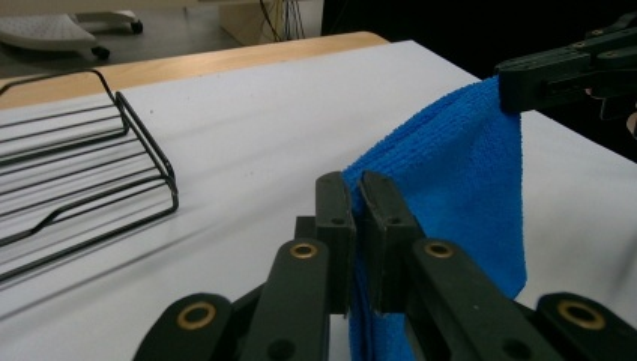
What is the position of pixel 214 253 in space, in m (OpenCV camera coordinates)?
(-0.073, 0.050, 0.226)

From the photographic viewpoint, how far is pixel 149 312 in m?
0.192

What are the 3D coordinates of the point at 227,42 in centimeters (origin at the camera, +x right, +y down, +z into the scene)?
(-52.4, -79.0, 186.3)

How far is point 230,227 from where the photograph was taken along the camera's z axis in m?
0.243

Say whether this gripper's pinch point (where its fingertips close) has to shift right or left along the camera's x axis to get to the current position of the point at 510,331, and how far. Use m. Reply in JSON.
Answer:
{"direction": "right", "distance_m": 0.019}

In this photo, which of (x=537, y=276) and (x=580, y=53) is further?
(x=537, y=276)

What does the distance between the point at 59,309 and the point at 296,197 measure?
16.9cm

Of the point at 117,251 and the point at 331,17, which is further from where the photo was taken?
the point at 331,17

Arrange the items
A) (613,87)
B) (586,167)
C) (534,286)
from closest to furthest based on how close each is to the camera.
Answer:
(613,87), (534,286), (586,167)

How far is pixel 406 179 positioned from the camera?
13.6cm

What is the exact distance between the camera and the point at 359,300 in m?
0.097

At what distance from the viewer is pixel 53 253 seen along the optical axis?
0.204m

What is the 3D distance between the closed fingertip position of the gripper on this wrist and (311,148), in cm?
21.8

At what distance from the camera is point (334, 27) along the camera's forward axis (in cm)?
143.5

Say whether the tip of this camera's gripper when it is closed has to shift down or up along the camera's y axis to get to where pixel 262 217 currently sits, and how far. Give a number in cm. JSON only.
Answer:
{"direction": "down", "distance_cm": 2.1}

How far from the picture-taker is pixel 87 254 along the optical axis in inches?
8.28

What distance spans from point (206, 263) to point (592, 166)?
1.443 ft

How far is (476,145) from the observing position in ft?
0.554

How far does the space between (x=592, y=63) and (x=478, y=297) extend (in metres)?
0.179

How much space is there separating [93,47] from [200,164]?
1.600 m

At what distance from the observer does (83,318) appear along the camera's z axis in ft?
0.602

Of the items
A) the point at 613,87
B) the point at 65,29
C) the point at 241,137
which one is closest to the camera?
the point at 613,87

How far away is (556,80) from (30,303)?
0.310 metres

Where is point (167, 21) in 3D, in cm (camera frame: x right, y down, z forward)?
(-90.4, -94.8, 193.3)

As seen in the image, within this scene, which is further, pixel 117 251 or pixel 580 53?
pixel 117 251

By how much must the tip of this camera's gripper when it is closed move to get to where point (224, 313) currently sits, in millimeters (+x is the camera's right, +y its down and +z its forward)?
(-26, 15, -57)

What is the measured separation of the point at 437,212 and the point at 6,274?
0.816 feet
